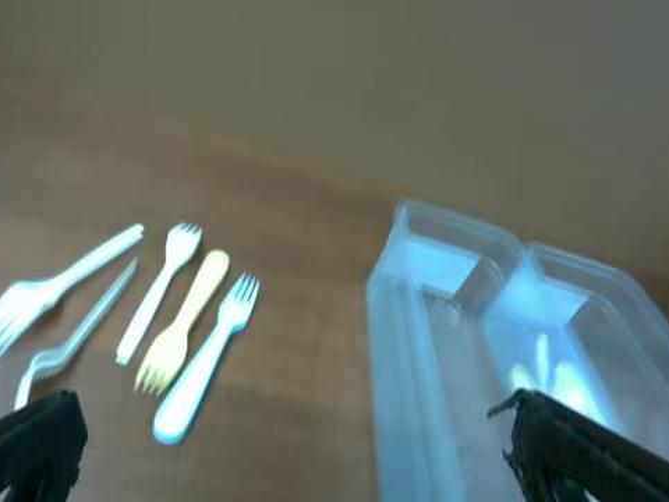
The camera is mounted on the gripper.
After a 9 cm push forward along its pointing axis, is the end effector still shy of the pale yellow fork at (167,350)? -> yes
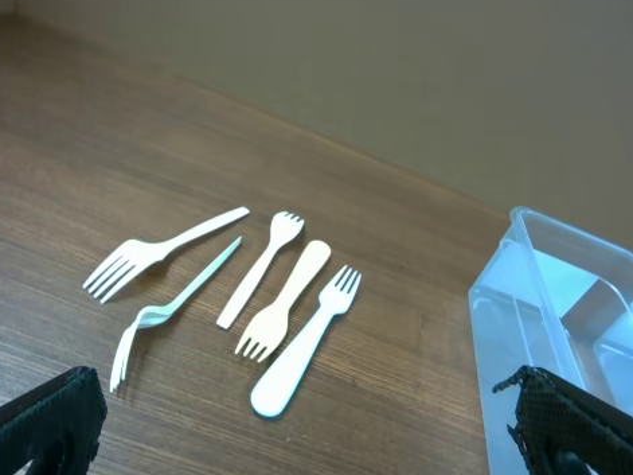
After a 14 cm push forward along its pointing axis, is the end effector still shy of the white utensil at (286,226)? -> yes
